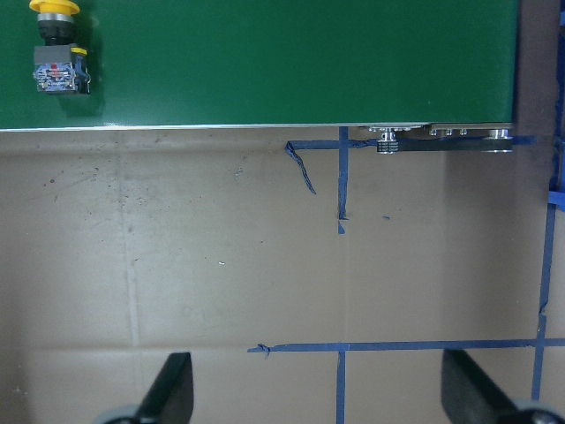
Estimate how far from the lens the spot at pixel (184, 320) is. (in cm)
48.6
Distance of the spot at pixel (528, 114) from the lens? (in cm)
45.2
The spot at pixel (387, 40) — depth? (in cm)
37.5
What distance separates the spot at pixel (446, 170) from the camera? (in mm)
461
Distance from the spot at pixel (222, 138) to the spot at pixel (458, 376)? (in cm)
37.4
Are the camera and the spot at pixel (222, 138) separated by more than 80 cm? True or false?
False.
